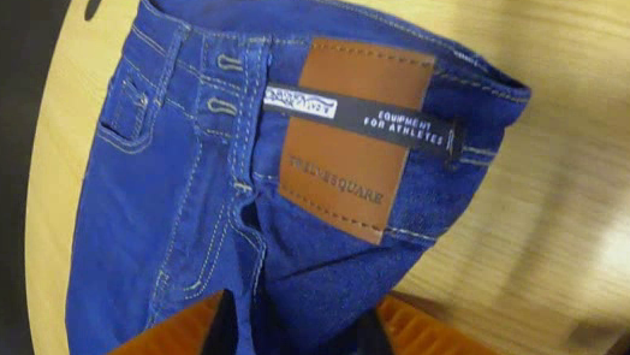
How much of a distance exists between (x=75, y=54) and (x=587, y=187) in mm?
460

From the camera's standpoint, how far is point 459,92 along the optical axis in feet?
0.381

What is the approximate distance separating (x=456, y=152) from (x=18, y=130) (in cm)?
55.9

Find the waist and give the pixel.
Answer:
[328,55]

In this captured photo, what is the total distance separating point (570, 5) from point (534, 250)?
0.098 metres

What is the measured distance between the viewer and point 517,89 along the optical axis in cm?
11.4

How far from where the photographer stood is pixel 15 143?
0.427 metres

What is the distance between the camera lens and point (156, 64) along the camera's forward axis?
22.3cm

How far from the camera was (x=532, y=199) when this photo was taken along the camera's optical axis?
0.381 ft

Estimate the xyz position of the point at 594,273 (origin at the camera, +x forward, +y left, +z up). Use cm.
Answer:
(10.1, -9.5, -4.0)

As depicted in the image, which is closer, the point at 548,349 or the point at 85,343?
the point at 548,349

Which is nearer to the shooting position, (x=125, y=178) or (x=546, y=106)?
(x=546, y=106)

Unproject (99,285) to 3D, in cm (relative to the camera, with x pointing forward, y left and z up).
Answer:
(27.4, 17.7, -10.9)

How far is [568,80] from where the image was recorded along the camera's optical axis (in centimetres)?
10.6

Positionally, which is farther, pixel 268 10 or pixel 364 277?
pixel 268 10

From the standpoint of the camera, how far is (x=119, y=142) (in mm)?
251

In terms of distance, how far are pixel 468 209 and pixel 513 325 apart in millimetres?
53

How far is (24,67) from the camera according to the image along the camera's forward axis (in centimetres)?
38.9
